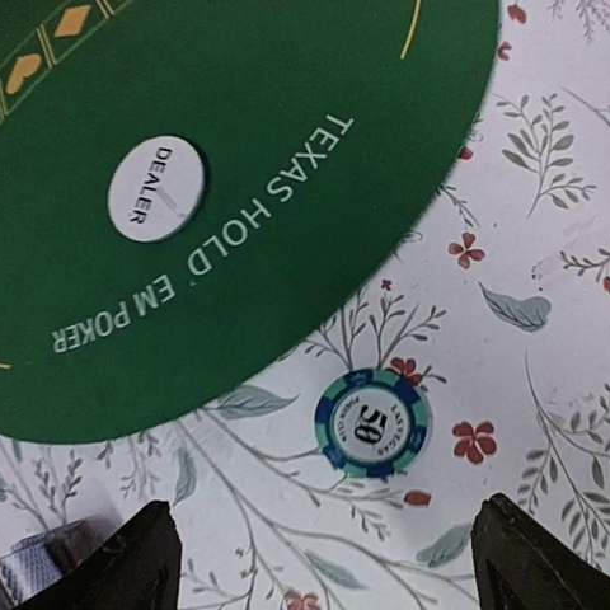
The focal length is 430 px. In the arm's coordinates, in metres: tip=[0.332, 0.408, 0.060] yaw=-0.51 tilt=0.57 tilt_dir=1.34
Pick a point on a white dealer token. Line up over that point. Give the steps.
White dealer token: at (156, 188)
Going straight down, the gripper lands at: (353, 463)
Gap right in the image ≈ -0.077 m
Gap up in the image ≈ 0.109 m
Image right, in the arm's axes = (cos(yaw), sin(yaw)) = (cos(-0.51), sin(-0.51)) = (0.873, -0.488)
Image up, in the arm's axes = (-sin(yaw), cos(yaw)) = (0.488, 0.873)
Move = gap right · image right + gap up · image up = -0.077 · (0.873, -0.488) + 0.109 · (0.488, 0.873) = (-0.014, 0.133) m
New position = tip + move = (0.332, 0.408) + (-0.014, 0.133) = (0.318, 0.541) m
Length of the move = √((-0.014)² + 0.133²) = 0.134 m
Lined up before moving (within 0.02 m)? 0.134 ≥ 0.02, so no
